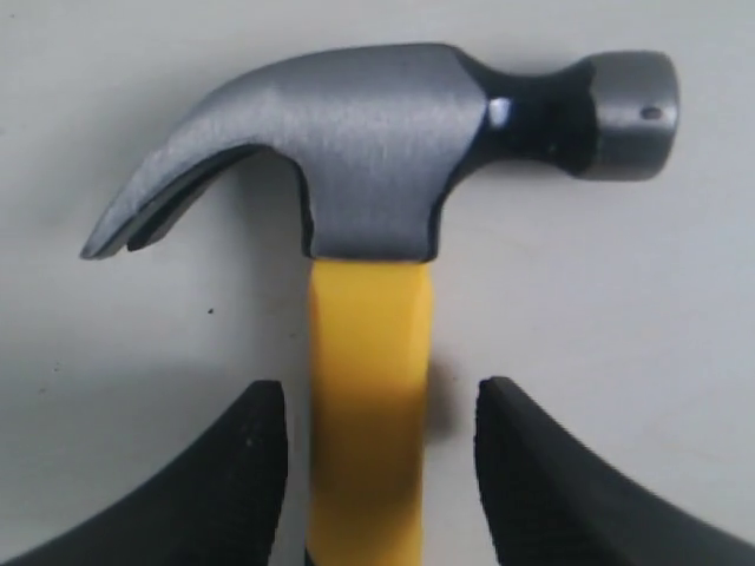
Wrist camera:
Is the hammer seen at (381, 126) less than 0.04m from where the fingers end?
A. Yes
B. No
B. No
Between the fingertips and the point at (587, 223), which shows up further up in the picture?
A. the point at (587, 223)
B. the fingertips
A. the point at (587, 223)
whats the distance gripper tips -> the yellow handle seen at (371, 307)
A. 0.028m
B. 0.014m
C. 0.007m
A. 0.028m
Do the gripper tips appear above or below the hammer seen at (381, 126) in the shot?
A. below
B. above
A. below
